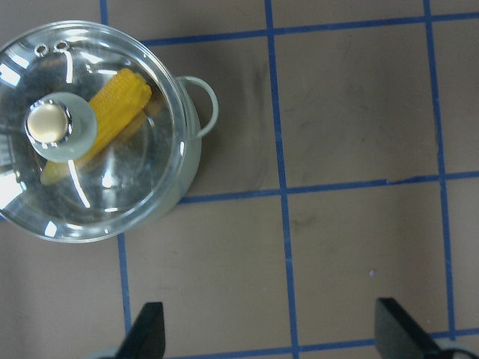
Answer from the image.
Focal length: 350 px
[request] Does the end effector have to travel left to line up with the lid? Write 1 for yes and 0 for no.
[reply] 1
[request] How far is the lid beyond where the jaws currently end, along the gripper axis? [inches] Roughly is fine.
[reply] 8 inches
